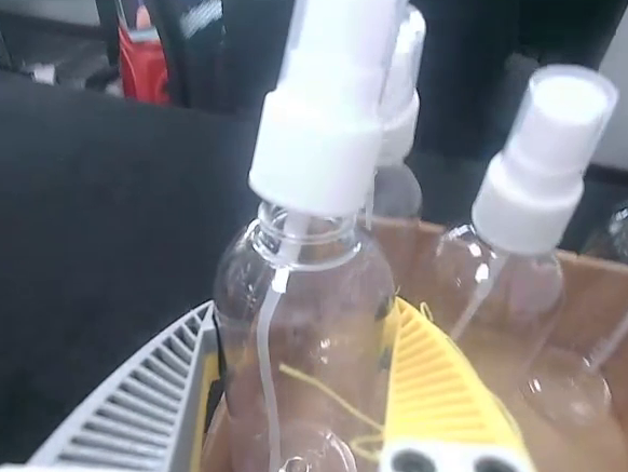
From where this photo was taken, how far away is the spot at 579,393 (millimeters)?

About 216 mm.

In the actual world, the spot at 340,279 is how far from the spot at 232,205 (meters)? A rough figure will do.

0.22 m

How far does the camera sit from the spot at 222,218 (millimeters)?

301 mm, roughly.

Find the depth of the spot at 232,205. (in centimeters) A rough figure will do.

Around 31 cm.

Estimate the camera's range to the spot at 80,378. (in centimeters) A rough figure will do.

The spot at 80,378 sits about 21 cm away.

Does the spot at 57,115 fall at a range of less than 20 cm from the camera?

no

